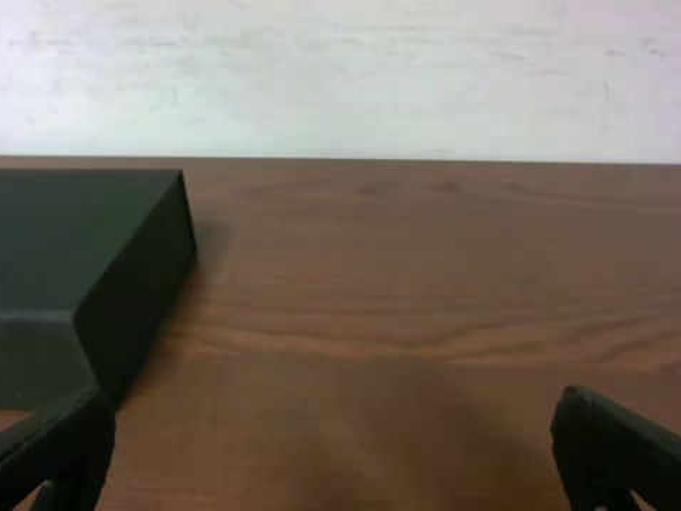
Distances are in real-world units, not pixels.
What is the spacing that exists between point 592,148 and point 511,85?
0.13 meters

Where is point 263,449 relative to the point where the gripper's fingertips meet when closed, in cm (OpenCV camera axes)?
(-4.0, 7.4, 16.2)

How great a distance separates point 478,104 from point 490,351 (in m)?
0.35

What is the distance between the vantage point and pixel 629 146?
57.3 cm

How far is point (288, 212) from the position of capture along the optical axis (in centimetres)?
48.4

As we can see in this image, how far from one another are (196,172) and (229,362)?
0.33 metres

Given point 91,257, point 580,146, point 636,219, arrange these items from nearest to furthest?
point 91,257 < point 636,219 < point 580,146

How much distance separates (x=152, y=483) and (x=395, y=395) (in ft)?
0.48

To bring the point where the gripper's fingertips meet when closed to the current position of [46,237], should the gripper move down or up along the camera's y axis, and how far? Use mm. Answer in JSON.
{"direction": "up", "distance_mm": 46}

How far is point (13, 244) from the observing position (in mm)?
281

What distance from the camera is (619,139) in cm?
57.0

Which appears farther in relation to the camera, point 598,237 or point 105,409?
point 598,237

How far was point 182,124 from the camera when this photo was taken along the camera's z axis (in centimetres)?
60.0

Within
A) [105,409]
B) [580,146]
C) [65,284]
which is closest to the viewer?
[105,409]

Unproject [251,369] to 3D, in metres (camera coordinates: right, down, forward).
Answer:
(-0.059, 0.076, 0.305)

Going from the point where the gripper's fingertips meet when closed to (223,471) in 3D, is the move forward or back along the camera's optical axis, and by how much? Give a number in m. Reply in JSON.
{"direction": "forward", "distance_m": 0.151}

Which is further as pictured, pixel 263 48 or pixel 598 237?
pixel 263 48

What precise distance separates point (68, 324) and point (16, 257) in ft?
0.25

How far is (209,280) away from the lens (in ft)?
1.26

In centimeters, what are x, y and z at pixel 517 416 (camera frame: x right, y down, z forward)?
(10.5, 9.6, 27.7)

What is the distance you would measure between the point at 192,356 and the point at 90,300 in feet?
0.30

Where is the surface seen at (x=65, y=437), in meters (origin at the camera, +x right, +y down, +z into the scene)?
(-0.047, 0.031, 0.077)

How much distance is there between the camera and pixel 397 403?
11.17 inches

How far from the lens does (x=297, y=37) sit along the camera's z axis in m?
0.53

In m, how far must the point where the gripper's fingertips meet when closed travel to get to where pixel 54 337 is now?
0.20

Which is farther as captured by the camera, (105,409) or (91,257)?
(91,257)

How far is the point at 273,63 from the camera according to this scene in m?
0.55
